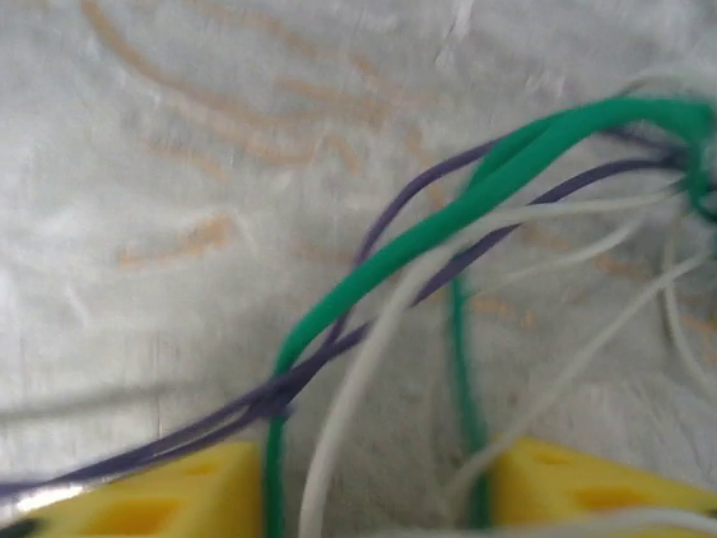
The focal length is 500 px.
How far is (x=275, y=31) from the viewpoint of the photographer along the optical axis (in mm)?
95

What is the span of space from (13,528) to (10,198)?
60 mm

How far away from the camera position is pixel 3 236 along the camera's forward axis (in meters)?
0.095

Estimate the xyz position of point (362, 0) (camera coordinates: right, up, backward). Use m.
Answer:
(0.001, 0.052, -0.095)

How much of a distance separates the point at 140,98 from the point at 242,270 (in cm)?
3.8

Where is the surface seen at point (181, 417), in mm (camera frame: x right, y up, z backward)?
(-34, -28, -95)

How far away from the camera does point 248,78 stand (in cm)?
9.5

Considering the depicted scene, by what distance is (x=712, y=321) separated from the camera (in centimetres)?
9.5

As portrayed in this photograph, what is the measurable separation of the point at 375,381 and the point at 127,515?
0.046 m

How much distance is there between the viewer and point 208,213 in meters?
0.095

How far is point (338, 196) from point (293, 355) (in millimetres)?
31

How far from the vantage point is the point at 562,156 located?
9.5 centimetres

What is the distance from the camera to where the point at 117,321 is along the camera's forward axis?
3.73 inches

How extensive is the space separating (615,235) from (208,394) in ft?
0.276

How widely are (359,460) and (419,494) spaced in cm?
1.3

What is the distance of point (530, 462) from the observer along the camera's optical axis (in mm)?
77

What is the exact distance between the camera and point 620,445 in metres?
0.095

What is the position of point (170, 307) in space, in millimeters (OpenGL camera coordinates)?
(-36, -7, -95)
